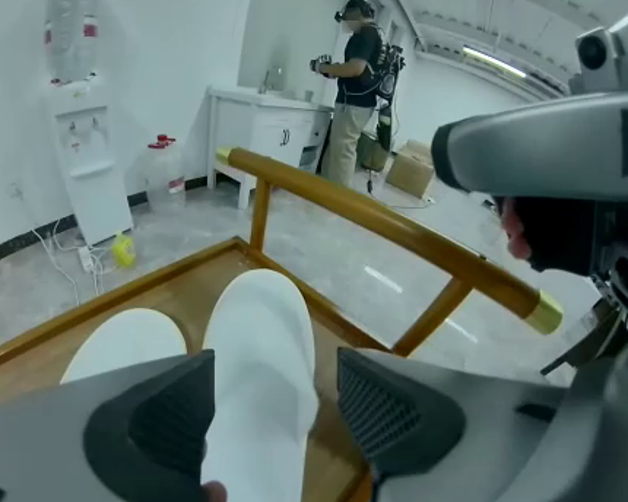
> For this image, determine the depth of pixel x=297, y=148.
1.66 meters.
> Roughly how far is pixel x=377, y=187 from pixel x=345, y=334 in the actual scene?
2.73 meters.
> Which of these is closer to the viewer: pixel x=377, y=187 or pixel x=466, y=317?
Pixel x=466, y=317.
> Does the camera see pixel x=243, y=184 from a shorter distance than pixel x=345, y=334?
No.
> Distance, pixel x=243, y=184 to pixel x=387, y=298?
1.20 meters.
